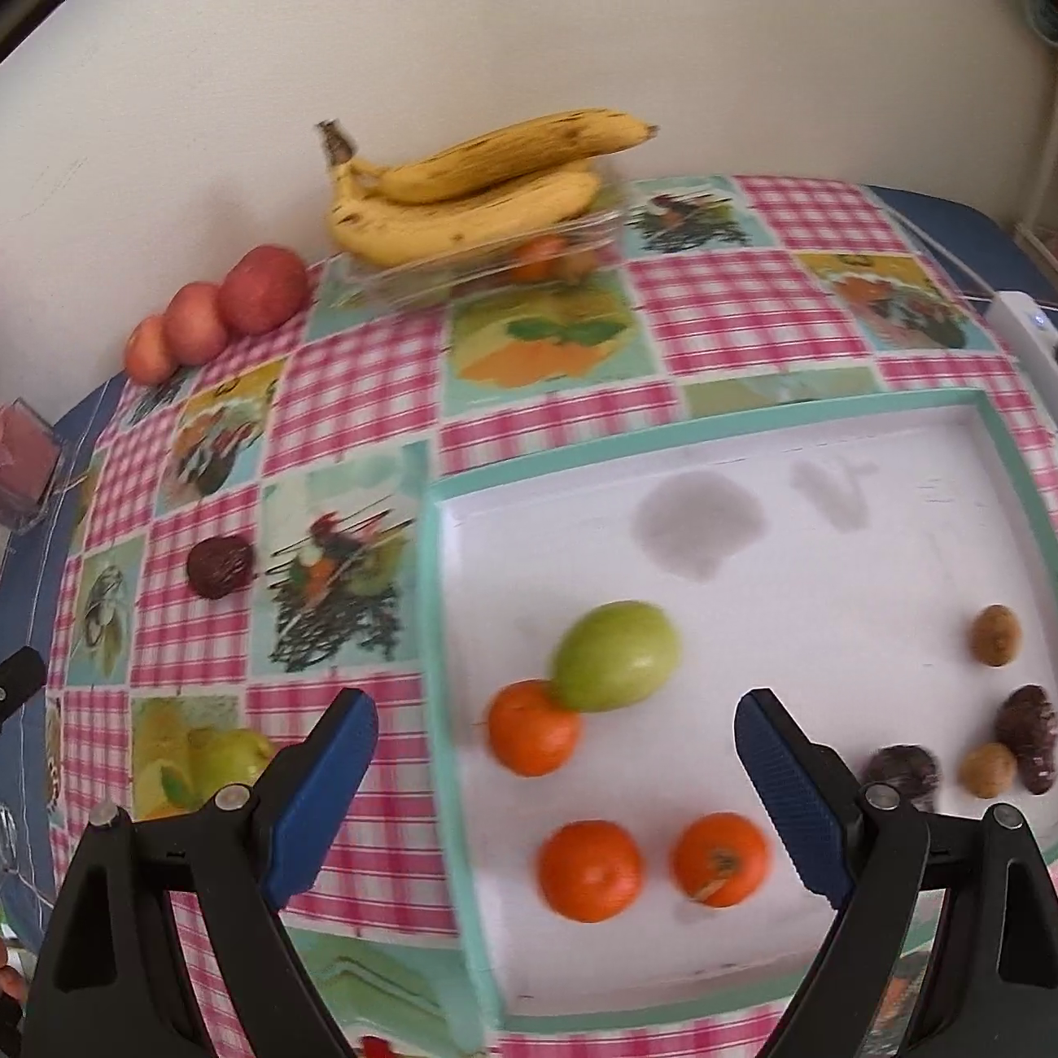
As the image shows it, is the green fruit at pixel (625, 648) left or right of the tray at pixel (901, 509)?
left
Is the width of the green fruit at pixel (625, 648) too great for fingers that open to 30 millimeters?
Yes.
